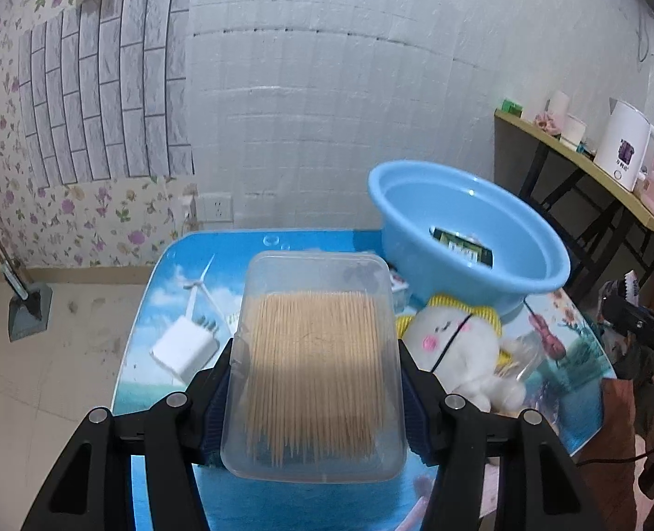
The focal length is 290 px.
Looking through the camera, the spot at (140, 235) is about 81.1 centimetres away.
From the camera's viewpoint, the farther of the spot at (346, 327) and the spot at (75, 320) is the spot at (75, 320).
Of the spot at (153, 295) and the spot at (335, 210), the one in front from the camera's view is the spot at (153, 295).
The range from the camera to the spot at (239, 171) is 73.5 centimetres.
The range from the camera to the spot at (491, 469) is 15.4 centimetres.
